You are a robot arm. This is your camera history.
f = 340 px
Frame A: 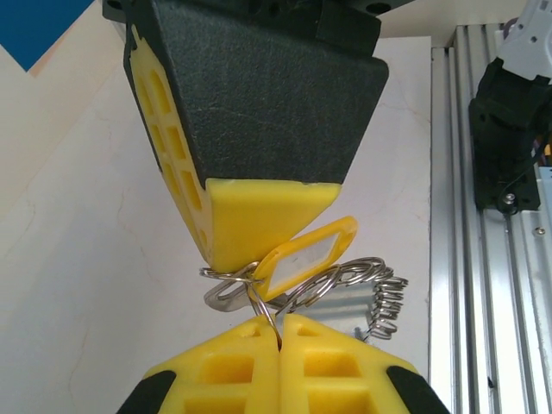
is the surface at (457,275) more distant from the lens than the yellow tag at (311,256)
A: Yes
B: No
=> A
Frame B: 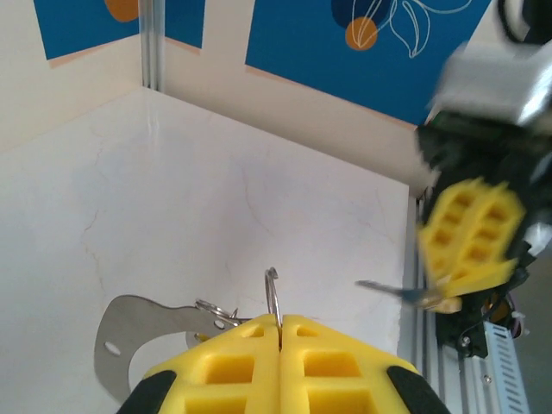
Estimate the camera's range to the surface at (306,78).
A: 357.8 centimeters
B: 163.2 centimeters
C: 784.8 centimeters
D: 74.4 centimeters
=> D
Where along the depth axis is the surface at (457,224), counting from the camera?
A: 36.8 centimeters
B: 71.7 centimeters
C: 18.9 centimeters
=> C
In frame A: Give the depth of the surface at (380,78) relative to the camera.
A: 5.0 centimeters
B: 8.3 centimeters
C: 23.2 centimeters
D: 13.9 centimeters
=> B
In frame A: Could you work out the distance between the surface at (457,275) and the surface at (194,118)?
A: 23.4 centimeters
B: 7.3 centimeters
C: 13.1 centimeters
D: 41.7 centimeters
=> D
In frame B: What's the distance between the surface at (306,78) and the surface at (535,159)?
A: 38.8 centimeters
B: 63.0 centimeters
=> B
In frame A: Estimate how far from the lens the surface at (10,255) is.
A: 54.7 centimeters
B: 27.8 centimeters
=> A
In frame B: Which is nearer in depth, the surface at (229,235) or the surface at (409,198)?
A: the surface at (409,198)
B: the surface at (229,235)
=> B
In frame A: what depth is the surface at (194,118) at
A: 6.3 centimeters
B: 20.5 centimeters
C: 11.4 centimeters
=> A
